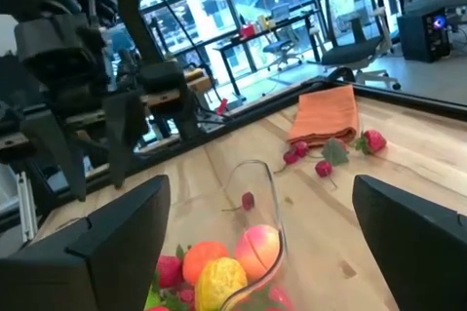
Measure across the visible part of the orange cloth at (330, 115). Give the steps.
Actual size ~ 12.4 cm
Edge pixels: (295, 120), (357, 112)
Size in pixels = sqrt((357 - 295)**2 + (120 - 112)**2) = 63 px
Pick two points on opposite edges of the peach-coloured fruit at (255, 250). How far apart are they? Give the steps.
Actual size ~ 4.8 cm
Edge pixels: (241, 265), (277, 230)
Size in pixels = sqrt((277 - 241)**2 + (265 - 230)**2) = 50 px
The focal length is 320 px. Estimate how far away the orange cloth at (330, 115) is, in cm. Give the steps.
Depth = focal length * actual size / size in pixels = 320 * 12.4 / 63 = 63.0 cm
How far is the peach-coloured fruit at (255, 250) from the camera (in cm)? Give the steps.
Depth = focal length * actual size / size in pixels = 320 * 4.8 / 50 = 30.7 cm
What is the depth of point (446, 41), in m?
3.258
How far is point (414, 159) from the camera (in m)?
0.412
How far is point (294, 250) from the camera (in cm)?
34.2
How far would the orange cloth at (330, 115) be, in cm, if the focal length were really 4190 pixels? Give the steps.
Depth = focal length * actual size / size in pixels = 4190 * 12.4 / 63 = 824.7 cm
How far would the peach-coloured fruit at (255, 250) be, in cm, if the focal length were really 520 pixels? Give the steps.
Depth = focal length * actual size / size in pixels = 520 * 4.8 / 50 = 49.9 cm
